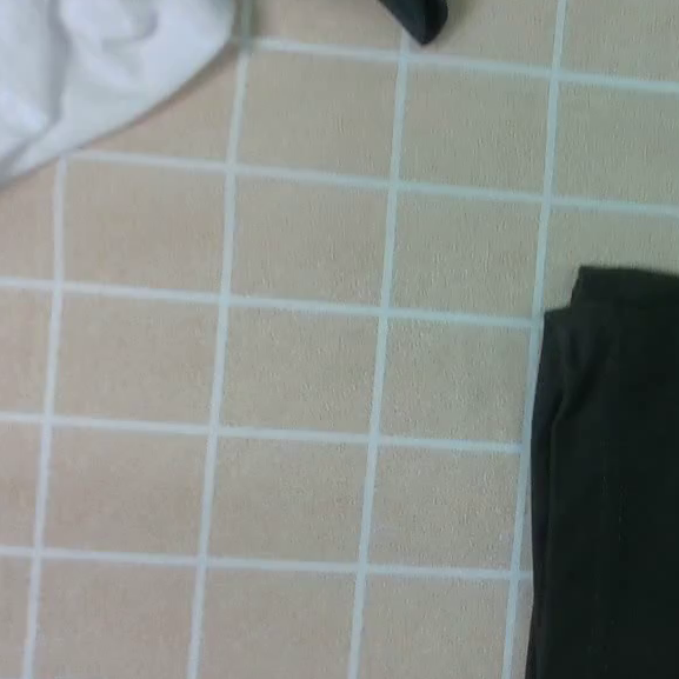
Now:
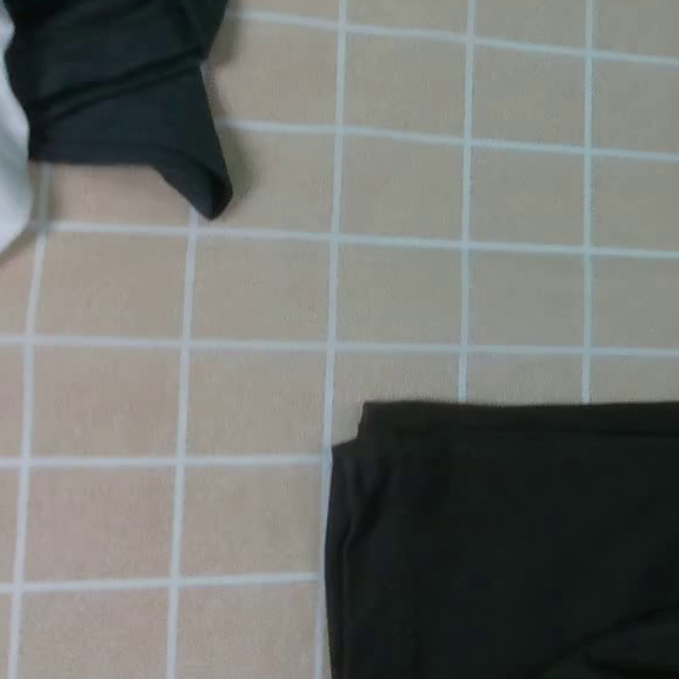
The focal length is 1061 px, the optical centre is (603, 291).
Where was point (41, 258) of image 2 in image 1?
[244, 78]
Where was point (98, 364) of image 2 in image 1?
[300, 200]
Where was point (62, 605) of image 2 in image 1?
[259, 453]
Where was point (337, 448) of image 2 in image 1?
[548, 315]
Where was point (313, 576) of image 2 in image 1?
[517, 448]
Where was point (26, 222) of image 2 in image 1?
[228, 37]
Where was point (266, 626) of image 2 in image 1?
[465, 495]
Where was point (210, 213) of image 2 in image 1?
[422, 37]
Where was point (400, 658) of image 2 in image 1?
[604, 544]
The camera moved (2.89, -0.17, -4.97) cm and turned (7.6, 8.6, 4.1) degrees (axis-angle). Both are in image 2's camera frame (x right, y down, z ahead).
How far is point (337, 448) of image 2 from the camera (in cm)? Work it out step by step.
In image 1: (548, 315)
Lens distortion: small
Corrected for the turn = (548, 315) rotated by (-7.6, -8.6, -4.1) degrees = (391, 469)
Disparity in x = 391 - 337 = 54 px
Pixels from centre = 391 - 603 = -212 px
Depth = (focal length * move right - pixels from centre * move ahead) / disparity = (1061 * 2.89 - (-212) * (-4.97)) / 54 = (3066.29 - 1053.64) / 54 = 2012.65 / 54 = 37.3 cm
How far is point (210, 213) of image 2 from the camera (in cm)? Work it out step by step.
In image 1: (422, 37)
Lens distortion: small
Corrected for the turn = (422, 37) rotated by (-7.6, -8.6, -4.1) degrees = (245, 195)
Disparity in x = 245 - 210 = 35 px
Pixels from centre = 245 - 603 = -358 px
Depth = (focal length * move right - pixels from centre * move ahead) / disparity = (1061 * 2.89 - (-358) * (-4.97)) / 35 = (3066.29 - 1779.26) / 35 = 1287.03 / 35 = 36.8 cm
